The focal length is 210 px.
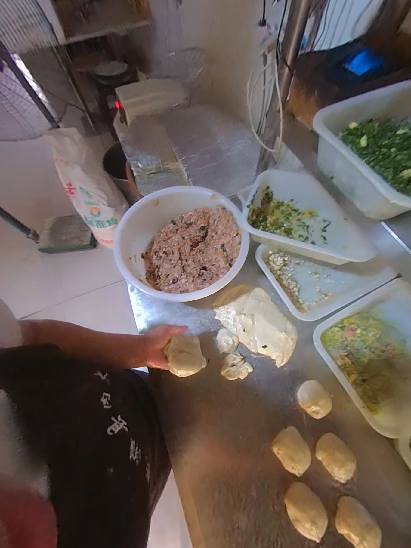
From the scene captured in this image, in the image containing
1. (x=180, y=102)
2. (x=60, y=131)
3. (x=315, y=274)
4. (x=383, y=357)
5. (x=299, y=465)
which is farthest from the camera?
(x=60, y=131)

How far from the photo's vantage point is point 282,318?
23.32 inches

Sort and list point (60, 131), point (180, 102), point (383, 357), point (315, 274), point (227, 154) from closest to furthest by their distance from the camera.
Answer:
point (383, 357)
point (315, 274)
point (227, 154)
point (180, 102)
point (60, 131)

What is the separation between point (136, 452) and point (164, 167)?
3.573ft

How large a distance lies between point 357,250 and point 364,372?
1.046 feet

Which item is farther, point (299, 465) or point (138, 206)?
point (138, 206)

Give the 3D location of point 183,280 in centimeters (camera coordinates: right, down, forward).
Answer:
(-6.0, 1.8, 57.1)

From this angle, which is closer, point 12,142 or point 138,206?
point 138,206

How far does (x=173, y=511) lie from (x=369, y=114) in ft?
6.452

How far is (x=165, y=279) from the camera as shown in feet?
1.970

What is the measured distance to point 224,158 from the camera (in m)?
0.985

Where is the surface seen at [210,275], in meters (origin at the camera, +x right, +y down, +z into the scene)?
(0.014, 0.003, 0.568)

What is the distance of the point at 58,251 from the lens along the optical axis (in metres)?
1.923

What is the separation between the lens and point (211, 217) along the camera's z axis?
0.677 meters

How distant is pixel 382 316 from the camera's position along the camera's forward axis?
57.8 cm

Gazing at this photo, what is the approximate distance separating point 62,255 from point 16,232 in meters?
0.402

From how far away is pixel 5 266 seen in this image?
1.864 metres

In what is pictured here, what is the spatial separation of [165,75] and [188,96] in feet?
0.503

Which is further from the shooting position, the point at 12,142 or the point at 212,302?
the point at 12,142

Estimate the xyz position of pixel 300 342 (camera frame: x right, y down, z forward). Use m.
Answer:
(0.276, 0.200, 0.610)

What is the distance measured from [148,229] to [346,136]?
0.577 metres

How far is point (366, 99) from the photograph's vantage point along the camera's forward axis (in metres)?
0.396

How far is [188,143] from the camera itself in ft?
3.526
